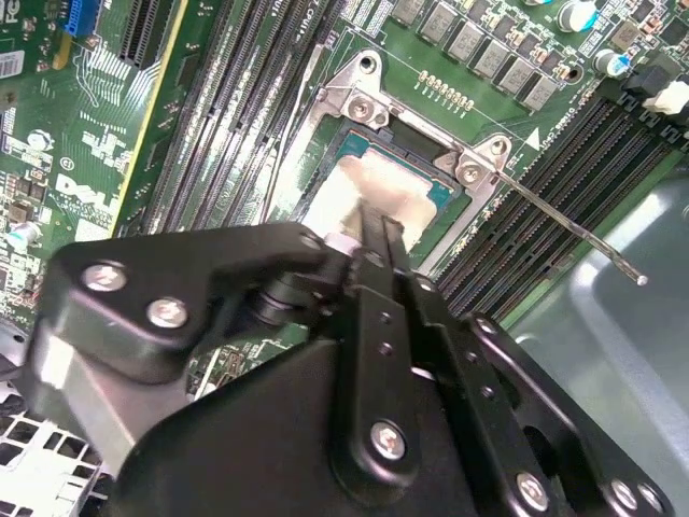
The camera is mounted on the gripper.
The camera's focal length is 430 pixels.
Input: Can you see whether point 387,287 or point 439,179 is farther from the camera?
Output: point 439,179
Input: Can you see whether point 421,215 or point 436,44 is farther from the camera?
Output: point 421,215
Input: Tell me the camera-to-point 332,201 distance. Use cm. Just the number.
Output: 16.0
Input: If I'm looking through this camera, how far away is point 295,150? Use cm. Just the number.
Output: 15.8
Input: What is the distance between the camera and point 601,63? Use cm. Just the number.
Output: 13.8
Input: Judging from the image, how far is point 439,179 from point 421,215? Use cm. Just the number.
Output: 1.5
